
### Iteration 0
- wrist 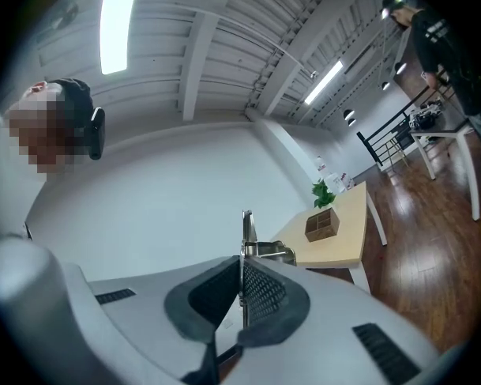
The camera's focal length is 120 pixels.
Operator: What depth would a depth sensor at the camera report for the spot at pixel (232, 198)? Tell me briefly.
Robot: Estimated at 1.32 m.

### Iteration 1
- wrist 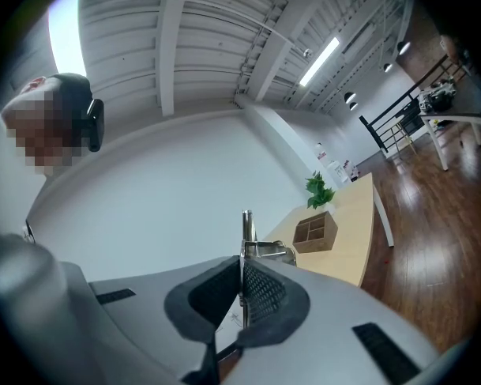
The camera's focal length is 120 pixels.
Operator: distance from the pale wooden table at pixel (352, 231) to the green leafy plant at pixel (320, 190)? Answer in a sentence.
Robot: It comes to 0.32 m.
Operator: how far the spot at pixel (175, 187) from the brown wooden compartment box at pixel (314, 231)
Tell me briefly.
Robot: Estimated: 1.18 m.
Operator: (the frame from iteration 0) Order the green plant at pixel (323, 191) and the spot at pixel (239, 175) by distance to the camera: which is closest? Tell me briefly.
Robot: The green plant at pixel (323, 191).

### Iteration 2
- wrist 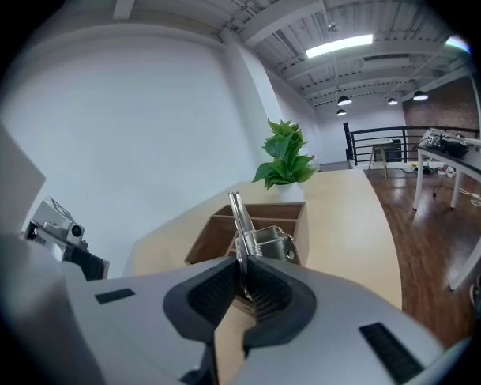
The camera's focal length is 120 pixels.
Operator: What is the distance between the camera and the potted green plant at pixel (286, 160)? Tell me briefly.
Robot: Estimated at 0.33 m.
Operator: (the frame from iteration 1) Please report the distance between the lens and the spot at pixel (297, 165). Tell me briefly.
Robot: 1.63 m from the camera.

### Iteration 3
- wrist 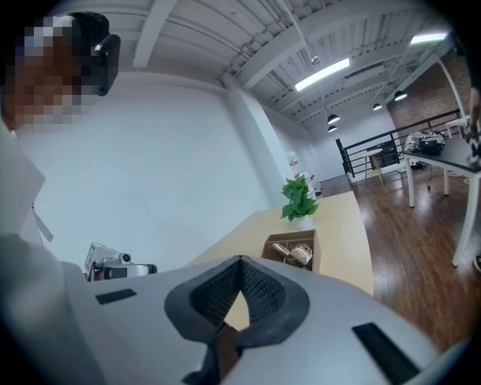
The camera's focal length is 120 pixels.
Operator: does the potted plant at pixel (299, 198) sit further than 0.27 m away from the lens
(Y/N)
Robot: Y
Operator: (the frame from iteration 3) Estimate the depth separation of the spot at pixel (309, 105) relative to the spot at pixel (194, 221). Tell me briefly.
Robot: By about 2.16 m.
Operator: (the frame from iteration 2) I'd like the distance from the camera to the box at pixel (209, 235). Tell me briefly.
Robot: About 0.25 m.
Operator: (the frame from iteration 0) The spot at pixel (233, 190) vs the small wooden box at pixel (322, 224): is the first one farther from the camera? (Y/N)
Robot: Y
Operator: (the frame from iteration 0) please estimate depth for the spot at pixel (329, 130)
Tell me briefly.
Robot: Looks like 3.79 m.
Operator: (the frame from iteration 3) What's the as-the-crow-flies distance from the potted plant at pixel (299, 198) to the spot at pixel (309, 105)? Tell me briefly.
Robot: 4.24 m
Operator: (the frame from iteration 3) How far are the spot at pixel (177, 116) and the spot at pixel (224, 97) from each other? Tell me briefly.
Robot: 0.88 m
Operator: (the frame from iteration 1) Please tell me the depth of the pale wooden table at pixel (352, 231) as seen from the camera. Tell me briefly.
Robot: About 0.43 m.
